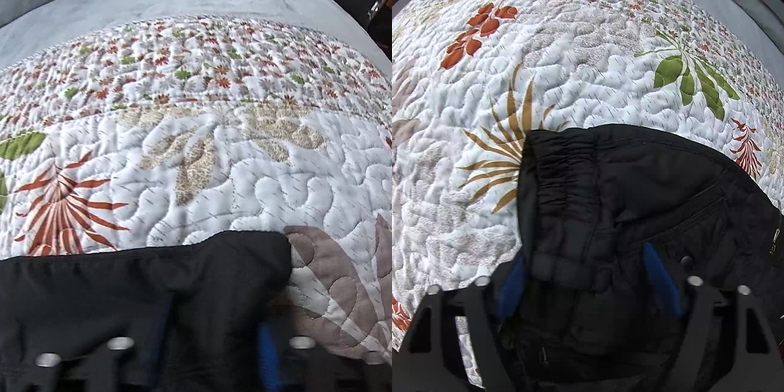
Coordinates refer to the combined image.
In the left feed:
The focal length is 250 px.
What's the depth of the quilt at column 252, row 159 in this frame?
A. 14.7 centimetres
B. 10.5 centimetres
A
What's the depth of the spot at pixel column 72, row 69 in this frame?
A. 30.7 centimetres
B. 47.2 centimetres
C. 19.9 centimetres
C
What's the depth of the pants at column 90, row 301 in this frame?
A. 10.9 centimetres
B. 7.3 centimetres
A
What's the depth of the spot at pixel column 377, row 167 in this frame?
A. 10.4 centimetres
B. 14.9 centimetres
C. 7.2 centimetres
B
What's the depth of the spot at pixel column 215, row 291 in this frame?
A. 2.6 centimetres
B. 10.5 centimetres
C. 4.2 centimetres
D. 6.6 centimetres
B
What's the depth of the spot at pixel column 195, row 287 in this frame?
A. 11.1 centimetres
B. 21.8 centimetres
A
